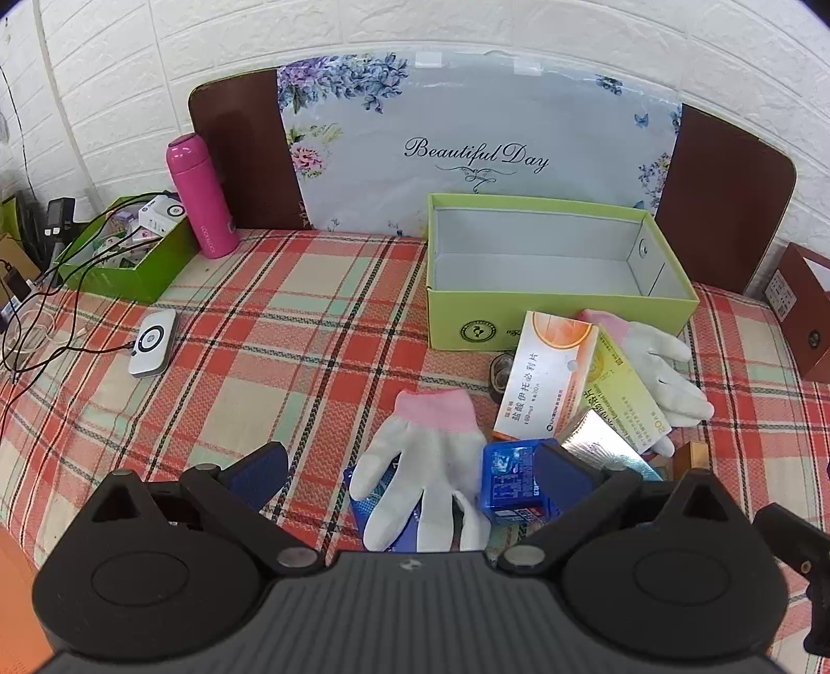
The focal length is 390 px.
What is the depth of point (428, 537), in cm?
23.5
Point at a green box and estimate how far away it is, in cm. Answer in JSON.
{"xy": [499, 256], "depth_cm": 46.2}
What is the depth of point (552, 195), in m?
0.417
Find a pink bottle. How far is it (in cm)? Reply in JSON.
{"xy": [188, 162], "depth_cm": 40.9}
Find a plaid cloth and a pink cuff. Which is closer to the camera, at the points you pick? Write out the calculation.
Plaid cloth: pixel (301, 338), depth ≈ 40.7 cm
Pink cuff: pixel (445, 410), depth ≈ 32.6 cm
Comparison: 32.6 < 40.7
Answer: pink cuff
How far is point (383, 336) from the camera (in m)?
0.402
